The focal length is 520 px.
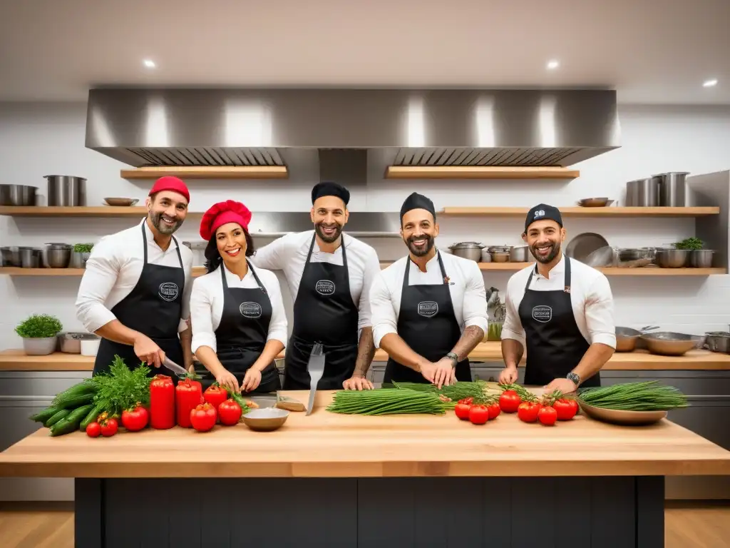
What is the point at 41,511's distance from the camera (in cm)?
373

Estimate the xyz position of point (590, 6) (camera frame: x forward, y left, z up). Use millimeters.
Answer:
(2859, -1246, 1474)

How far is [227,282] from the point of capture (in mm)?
2613

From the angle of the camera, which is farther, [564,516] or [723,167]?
[723,167]

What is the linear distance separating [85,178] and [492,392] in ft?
13.5

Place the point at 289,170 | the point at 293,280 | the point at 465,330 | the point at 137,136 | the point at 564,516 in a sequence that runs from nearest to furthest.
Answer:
1. the point at 564,516
2. the point at 465,330
3. the point at 293,280
4. the point at 137,136
5. the point at 289,170

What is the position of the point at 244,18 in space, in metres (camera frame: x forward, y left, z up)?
(2.95, 0.69, 1.46)

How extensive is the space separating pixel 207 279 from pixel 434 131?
217 cm

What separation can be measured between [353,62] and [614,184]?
2.81m

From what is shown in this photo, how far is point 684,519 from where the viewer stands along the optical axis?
143 inches

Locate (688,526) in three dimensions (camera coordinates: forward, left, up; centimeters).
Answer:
(350, -218, -171)

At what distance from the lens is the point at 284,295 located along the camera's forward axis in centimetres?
470

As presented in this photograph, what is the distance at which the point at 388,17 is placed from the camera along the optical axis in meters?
2.94

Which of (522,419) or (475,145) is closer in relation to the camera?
(522,419)

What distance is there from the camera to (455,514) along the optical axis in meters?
1.70

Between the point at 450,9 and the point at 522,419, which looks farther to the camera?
the point at 450,9

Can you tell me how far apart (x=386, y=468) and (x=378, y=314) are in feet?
4.13

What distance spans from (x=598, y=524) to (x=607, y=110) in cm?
329

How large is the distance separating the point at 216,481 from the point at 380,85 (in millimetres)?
3180

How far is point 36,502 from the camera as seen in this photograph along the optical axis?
381cm

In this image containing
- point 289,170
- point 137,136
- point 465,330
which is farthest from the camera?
point 289,170

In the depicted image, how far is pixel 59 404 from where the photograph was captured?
1.87 metres

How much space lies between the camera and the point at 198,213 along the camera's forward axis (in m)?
4.34
